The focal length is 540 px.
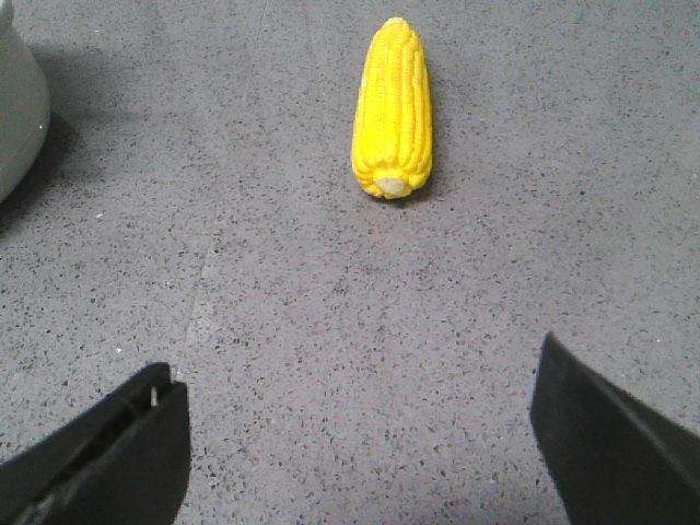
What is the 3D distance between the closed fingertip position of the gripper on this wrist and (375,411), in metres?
0.161

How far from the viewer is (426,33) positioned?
0.469 meters

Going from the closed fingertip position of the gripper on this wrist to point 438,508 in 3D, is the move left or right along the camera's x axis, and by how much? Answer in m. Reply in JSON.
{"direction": "right", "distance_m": 0.038}

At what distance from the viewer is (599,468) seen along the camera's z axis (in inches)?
3.51

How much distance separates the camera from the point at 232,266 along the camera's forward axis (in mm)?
330

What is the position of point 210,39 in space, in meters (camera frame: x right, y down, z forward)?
(-0.121, -0.188, 0.484)

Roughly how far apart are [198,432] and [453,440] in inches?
4.92

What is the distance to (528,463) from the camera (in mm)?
250

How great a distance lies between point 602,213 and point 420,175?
11.5cm

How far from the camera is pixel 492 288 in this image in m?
0.308

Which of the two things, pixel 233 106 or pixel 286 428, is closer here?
pixel 286 428

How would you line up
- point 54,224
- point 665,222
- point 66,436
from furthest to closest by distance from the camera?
point 54,224 → point 665,222 → point 66,436

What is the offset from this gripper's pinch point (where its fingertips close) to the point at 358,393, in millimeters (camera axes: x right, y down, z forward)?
(3, 41, 159)

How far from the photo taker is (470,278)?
31.3cm

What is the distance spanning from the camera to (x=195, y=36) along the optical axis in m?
0.490

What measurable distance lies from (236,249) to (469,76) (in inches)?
9.22

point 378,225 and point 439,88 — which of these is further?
point 439,88

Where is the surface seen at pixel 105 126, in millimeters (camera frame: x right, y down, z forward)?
(-187, -96, 420)

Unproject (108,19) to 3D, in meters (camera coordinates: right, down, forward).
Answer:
(-0.226, -0.220, 0.518)

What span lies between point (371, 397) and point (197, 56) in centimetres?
34.3

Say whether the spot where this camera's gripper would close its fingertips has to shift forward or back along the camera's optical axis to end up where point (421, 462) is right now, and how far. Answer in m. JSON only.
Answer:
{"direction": "forward", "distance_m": 0.137}

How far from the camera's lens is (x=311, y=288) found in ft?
1.039

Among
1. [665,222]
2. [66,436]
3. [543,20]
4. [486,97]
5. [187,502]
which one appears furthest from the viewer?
[543,20]

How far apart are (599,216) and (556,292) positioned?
0.219ft

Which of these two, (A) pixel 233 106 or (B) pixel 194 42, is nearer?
(A) pixel 233 106

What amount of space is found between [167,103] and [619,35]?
0.372 m

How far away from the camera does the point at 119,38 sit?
1.627 feet
